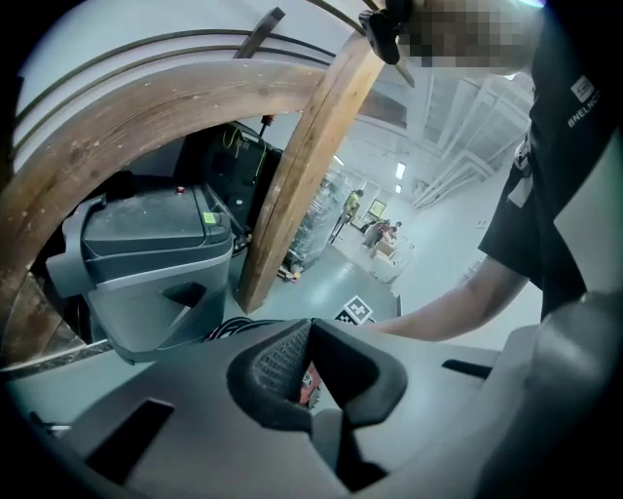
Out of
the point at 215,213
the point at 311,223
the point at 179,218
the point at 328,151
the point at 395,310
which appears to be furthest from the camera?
the point at 395,310

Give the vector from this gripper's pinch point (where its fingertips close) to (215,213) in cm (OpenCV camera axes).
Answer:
(-34.7, -17.4, 33.5)

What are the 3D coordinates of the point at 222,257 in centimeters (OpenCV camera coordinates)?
(-29.1, 2.9, 42.3)

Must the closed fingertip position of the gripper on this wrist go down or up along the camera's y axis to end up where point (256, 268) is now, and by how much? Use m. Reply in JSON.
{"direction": "down", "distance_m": 0.059}

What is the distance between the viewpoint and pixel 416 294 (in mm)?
1854

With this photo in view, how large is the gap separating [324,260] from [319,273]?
1.522 ft

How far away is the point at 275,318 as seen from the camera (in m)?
1.121

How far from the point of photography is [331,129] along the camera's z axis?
1.638 ft

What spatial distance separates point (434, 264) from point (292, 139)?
7.949ft

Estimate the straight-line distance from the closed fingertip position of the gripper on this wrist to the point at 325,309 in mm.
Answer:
1557

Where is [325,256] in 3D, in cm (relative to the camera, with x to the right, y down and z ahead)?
(22.2, 14.8, 270.5)

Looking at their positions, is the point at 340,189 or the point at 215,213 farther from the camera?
the point at 340,189

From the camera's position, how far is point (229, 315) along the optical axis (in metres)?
0.898

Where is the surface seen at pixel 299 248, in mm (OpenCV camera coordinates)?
(-143, -8, 1449)

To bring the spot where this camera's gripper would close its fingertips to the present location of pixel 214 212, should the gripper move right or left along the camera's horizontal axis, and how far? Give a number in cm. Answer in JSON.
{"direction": "left", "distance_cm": 35.2}

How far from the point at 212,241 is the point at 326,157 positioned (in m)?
0.571

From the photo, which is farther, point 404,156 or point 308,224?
point 404,156

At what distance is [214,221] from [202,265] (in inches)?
5.65

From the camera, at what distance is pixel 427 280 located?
1774mm

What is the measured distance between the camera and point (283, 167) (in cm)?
60.9

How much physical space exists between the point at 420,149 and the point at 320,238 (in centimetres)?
278.5

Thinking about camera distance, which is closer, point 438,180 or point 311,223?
point 311,223

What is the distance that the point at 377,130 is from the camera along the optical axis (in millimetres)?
2666

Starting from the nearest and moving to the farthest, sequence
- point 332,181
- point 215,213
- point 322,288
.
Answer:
point 215,213 < point 332,181 < point 322,288

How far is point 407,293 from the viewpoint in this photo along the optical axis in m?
2.181

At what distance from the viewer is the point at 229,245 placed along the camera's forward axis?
44.2cm

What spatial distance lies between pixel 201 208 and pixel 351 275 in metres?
2.561
